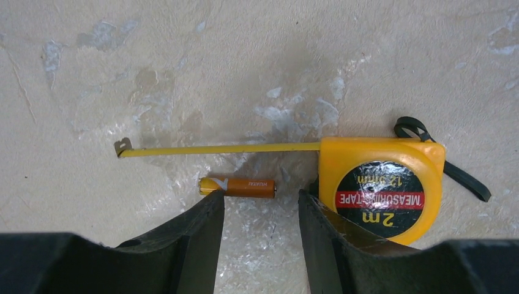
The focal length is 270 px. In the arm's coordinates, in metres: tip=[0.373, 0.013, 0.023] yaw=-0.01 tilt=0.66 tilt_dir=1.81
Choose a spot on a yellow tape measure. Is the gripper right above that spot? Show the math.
Yellow tape measure: pixel (380, 187)
Where the gripper would land: (261, 197)
Gap right in the image ≈ 0.060 m
Gap up in the image ≈ 0.014 m
Image right, in the arm's axes = (cos(yaw), sin(yaw)) = (cos(-0.01), sin(-0.01)) = (1.000, -0.010)
Image up, in the arm's axes = (-sin(yaw), cos(yaw)) = (0.010, 1.000)
Move = gap right · image right + gap up · image up = 0.060 · (1.000, -0.010) + 0.014 · (0.010, 1.000) = (0.060, 0.013) m
Target = tip + move = (0.373, 0.013) + (0.060, 0.013) = (0.433, 0.026) m
Length of the move = √(0.060² + 0.013²) = 0.061 m
Lined up (within 0.02 m)? 0.061 ≥ 0.02, so no
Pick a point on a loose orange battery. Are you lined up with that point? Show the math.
Loose orange battery: pixel (237, 186)
Where the gripper would land: (261, 197)
Gap right in the image ≈ -0.013 m
Gap up in the image ≈ 0.005 m
Image right, in the arm's axes = (cos(yaw), sin(yaw)) = (cos(-0.01), sin(-0.01)) = (1.000, -0.010)
Image up, in the arm's axes = (-sin(yaw), cos(yaw)) = (0.010, 1.000)
Move = gap right · image right + gap up · image up = -0.013 · (1.000, -0.010) + 0.005 · (0.010, 1.000) = (-0.013, 0.005) m
Target = tip + move = (0.373, 0.013) + (-0.013, 0.005) = (0.360, 0.018) m
Length of the move = √((-0.013)² + 0.005²) = 0.014 m
Lined up (within 0.02 m)? 0.014 < 0.02, so yes
